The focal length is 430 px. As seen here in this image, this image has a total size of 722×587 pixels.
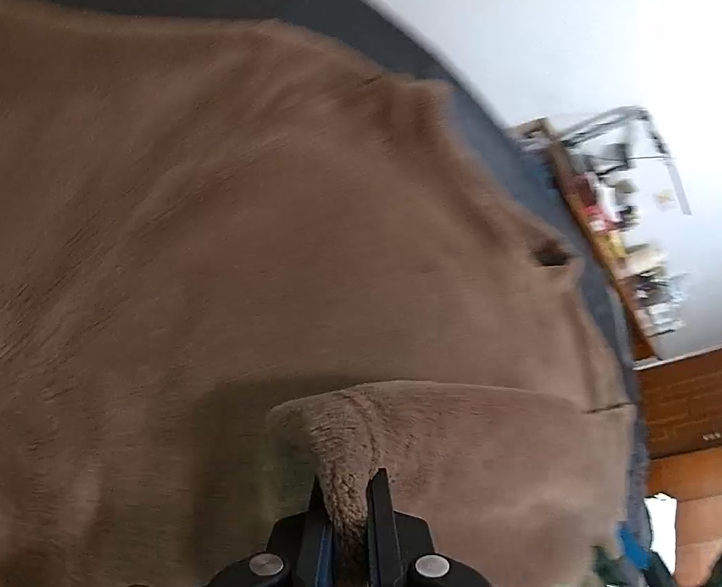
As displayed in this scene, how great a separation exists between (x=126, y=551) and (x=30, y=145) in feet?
0.557

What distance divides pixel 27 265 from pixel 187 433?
0.089m

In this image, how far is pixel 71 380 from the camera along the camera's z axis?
11.9cm

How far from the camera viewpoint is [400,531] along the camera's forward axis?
0.085m

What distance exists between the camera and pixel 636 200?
2019 millimetres

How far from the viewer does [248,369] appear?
16.0 cm

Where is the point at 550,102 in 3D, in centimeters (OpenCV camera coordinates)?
(81.8, -87.0, 161.8)

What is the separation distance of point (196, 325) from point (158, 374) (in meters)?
0.025

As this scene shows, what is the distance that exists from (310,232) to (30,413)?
148 mm

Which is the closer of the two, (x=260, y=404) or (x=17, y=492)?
(x=17, y=492)

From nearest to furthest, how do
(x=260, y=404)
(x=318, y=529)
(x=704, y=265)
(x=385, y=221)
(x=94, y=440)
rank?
(x=318, y=529) → (x=94, y=440) → (x=260, y=404) → (x=385, y=221) → (x=704, y=265)

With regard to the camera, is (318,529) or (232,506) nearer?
(318,529)

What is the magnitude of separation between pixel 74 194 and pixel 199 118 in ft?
0.258

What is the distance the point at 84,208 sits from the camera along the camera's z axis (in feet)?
0.483

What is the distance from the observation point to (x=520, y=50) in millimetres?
1423

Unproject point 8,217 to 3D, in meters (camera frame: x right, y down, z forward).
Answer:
(-0.136, -0.037, 0.123)

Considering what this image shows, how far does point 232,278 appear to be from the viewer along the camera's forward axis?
17.4 cm

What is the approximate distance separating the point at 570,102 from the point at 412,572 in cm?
200.4

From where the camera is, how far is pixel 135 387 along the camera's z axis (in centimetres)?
13.2

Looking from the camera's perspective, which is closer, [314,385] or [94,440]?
[94,440]

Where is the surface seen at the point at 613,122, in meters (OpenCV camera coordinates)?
(1.162, -0.852, 1.642)

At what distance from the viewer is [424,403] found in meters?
0.145

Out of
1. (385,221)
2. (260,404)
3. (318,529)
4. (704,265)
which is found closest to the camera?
(318,529)
